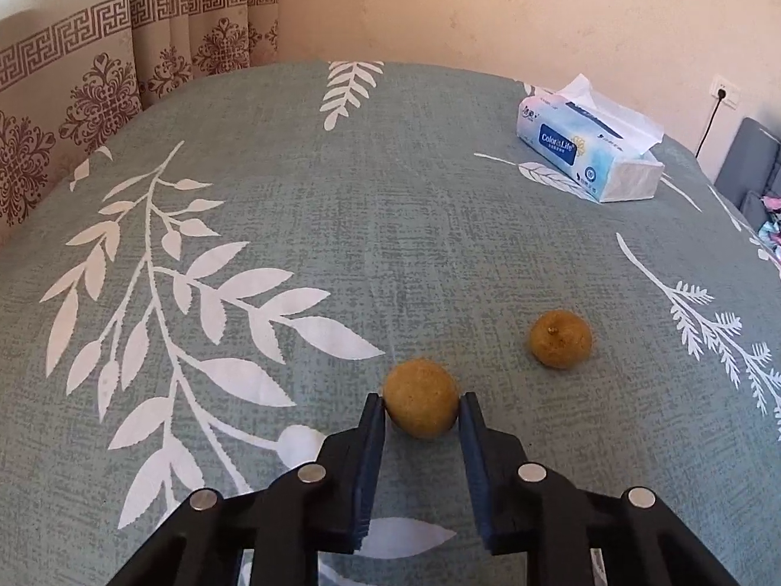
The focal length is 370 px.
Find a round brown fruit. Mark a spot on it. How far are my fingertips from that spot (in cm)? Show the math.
Where the fingertips would meet: pixel (420, 406), depth ≈ 13.1 cm
Round brown fruit: pixel (420, 394), depth ≈ 12.0 cm
Ahead = object depth - fingertip depth = 12.0 - 13.1 = -1.1 cm
Right of the fingertips ≈ 0.0 cm
Down from the fingertips ≈ -0.7 cm
Total distance = sqrt(ahead^2 + right^2 + down^2) = sqrt((-1.1)^2 + 0.0^2 + (-0.7)^2) = 1.3 cm
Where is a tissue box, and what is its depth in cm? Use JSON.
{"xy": [587, 143], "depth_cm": 25.0}
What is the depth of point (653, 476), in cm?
12.7
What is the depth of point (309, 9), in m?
0.685
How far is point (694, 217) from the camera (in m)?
0.292
